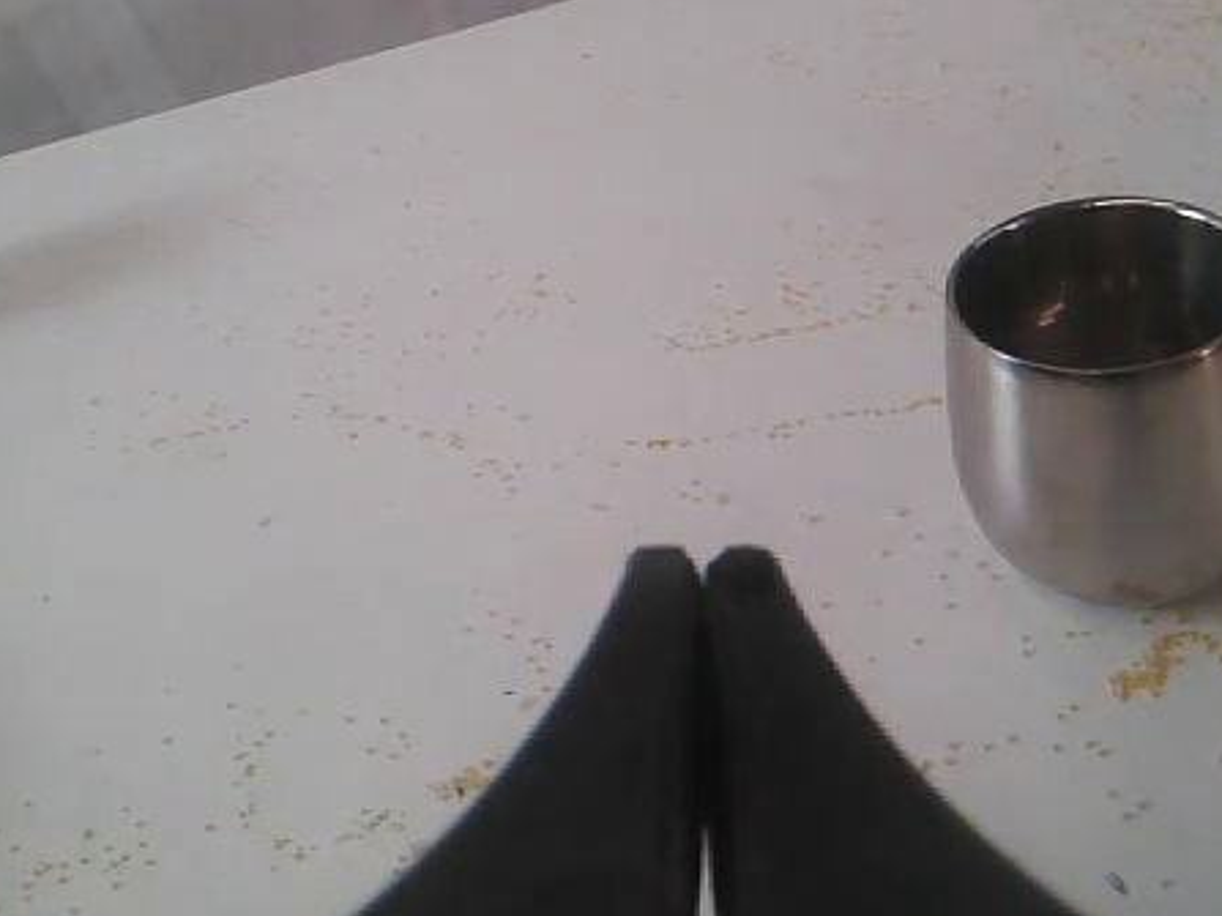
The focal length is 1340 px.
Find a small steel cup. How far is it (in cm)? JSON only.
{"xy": [1114, 332], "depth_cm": 32.5}
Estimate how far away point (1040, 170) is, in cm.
47.0
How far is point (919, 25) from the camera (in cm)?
59.1
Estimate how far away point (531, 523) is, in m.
0.382
